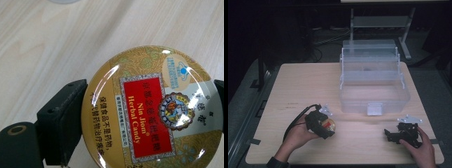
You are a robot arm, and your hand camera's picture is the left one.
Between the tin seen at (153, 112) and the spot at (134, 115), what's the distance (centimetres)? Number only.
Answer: 0.8
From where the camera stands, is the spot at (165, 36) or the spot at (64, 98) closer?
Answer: spot at (64, 98)
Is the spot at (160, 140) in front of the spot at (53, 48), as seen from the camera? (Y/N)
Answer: Y.
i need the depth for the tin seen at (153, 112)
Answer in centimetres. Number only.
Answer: 7.4
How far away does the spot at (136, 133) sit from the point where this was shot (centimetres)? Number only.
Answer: 7.4
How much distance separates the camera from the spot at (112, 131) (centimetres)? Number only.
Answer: 7.5
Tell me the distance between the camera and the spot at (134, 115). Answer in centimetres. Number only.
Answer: 7.5
